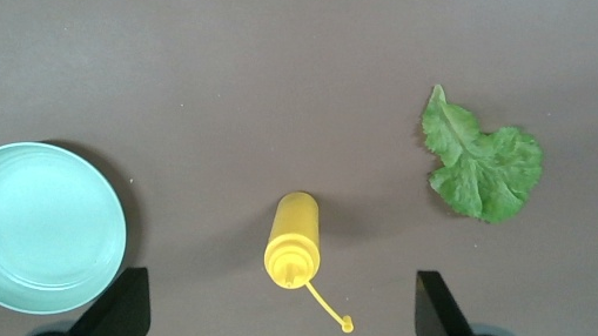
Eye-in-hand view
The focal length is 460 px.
Prompt: If every pixel's x is replaced by image width minus x, does the green lettuce leaf at 486,177 then sit to the left or right of the yellow squeeze bottle at 291,255?
Response: Left.

Prompt: Would it be false to say the yellow squeeze bottle at 291,255 is to the left of the green lettuce leaf at 486,177 from the camera's view?
Response: No.

